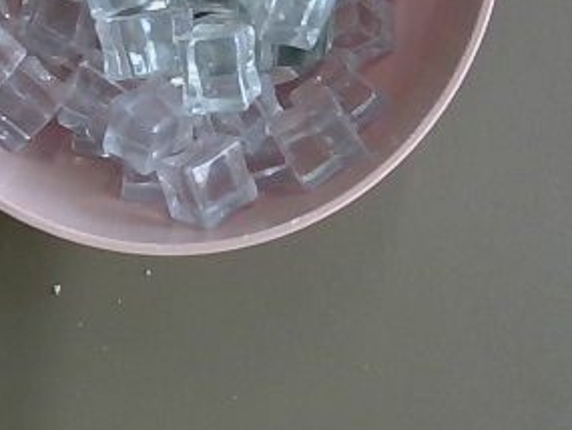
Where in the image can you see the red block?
I don't see the red block anywhere in the frame.
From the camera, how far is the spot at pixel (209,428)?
37.6 cm
